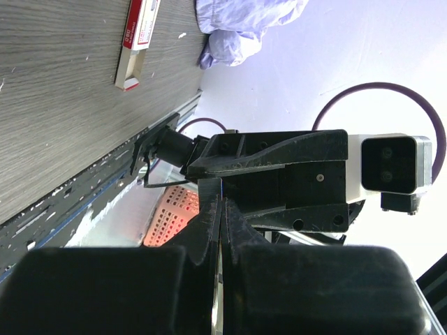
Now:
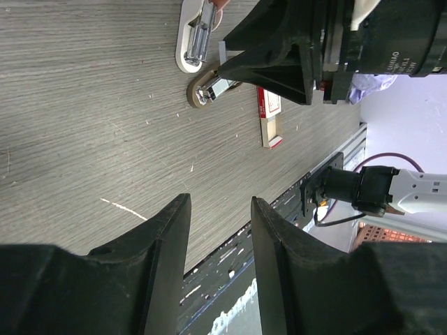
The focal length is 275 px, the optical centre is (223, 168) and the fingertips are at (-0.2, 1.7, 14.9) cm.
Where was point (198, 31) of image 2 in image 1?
out of view
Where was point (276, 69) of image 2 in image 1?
out of view
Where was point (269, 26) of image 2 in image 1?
out of view
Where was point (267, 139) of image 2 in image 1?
[123, 78]
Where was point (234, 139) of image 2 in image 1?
[82, 63]
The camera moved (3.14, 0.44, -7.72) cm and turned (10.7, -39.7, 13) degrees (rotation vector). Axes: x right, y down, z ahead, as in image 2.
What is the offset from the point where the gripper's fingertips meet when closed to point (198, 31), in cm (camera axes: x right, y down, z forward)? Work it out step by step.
Same point in image 1: out of view, so can't triangulate
Estimated depth ~ 24.0 cm
Right of the camera ~ -2.3 cm
Down from the camera ~ -12.1 cm
From the fingertips = (right, down, depth) - fingertips = (-2.3, -12.1, 24.0) - (-0.2, 1.7, 14.9) = (-2.1, -13.8, 9.1) cm
Between the fingers? no
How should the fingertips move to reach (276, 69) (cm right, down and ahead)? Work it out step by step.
Same point in image 1: out of view, so can't triangulate
Estimated depth ~ 19.7 cm
Right of the camera = (x - centre x) * depth / focal length = (276 - 223) * 19.7 / 275 = 3.8 cm
Down from the camera = (y - centre y) * depth / focal length = (69 - 168) * 19.7 / 275 = -7.1 cm
From the fingertips = (right, down, depth) - fingertips = (3.8, -7.1, 19.7) - (-0.2, 1.7, 14.9) = (4.0, -8.8, 4.8) cm
Between the fingers? no
